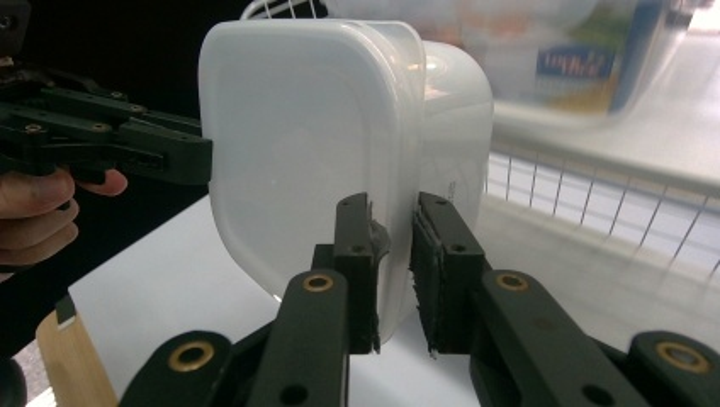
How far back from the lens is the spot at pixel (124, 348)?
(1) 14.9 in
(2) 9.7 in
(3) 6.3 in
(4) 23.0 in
(1)
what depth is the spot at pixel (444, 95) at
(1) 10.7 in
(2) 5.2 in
(2)
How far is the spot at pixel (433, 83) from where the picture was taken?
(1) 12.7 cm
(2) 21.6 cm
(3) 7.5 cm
(1)
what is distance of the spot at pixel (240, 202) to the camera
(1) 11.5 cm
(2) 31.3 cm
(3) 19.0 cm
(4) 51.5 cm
(3)
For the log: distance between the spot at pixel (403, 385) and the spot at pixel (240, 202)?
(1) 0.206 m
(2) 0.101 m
(1)
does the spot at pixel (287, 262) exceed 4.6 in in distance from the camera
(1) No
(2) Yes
(2)
